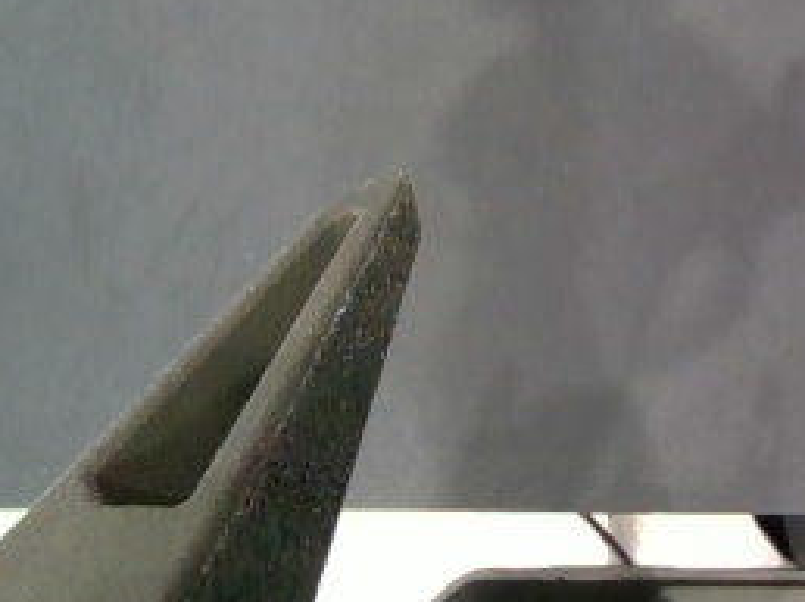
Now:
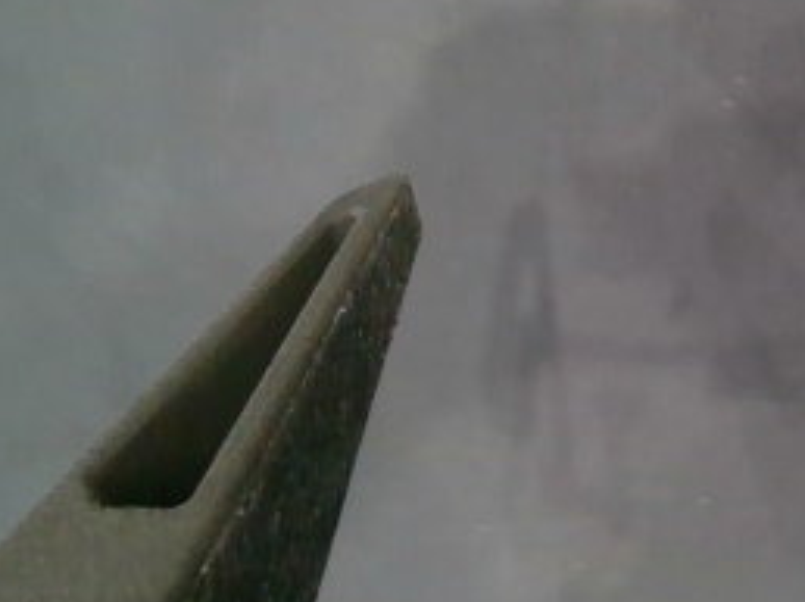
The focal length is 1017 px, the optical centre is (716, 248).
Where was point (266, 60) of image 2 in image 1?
[803, 95]
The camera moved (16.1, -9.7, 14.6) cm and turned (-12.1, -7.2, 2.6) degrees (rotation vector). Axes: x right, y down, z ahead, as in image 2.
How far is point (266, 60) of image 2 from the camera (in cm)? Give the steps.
In image 1: (803, 95)
Lens distortion: small
Without the rotation = (803, 95) rotated by (12.1, 7.2, -2.6) degrees = (930, -148)
Disparity in x = 930 - 266 = 664 px
Pixels from centre = 930 - 716 = 214 px
Depth = (focal length × move right - pixels from centre × move ahead) / disparity = (1017 × 16.1 - 214 × 14.6) / 664 = (16373.7 - 3124.4) / 664 = 13249.3 / 664 = 20.0 cm
